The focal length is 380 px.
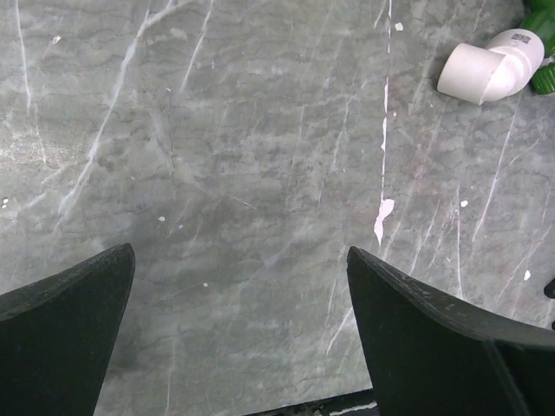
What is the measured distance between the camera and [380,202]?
26.4 cm

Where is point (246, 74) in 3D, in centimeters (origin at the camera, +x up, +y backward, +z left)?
(7.7, -21.5, 1.8)

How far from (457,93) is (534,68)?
0.050 meters

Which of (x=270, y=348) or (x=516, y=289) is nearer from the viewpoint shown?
(x=270, y=348)

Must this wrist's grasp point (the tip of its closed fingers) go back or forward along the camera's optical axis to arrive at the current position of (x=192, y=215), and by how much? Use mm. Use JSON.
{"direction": "forward", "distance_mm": 55}

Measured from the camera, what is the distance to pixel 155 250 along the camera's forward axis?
195 millimetres

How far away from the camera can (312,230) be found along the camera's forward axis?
9.43 inches

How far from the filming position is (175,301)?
0.659 ft

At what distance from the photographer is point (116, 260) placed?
0.411 feet

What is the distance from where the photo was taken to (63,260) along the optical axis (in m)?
0.175

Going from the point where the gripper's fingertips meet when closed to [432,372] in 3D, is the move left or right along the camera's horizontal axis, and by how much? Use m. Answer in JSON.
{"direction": "right", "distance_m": 0.050}

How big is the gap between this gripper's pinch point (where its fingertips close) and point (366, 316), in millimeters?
53

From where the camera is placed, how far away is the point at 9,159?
0.163 m

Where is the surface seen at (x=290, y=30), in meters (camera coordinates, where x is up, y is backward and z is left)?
(0.107, -0.227, -0.008)

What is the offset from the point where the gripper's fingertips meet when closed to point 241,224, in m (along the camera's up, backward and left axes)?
(0.009, -0.068, 0.006)

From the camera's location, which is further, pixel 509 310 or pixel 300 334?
pixel 509 310

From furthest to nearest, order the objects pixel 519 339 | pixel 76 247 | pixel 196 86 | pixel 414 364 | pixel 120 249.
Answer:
pixel 196 86 → pixel 76 247 → pixel 120 249 → pixel 414 364 → pixel 519 339

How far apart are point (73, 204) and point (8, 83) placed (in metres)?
0.061

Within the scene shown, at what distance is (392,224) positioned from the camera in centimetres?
27.0

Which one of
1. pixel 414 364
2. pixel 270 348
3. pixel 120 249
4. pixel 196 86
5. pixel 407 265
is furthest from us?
pixel 407 265

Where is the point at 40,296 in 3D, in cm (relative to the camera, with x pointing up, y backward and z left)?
(-2.1, -8.5, 5.7)

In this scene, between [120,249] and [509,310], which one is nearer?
[120,249]

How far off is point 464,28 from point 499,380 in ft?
1.007

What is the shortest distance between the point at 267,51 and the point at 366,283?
0.153m

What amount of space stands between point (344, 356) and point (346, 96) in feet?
0.569

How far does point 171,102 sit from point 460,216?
0.768 ft

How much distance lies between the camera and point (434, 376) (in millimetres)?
84
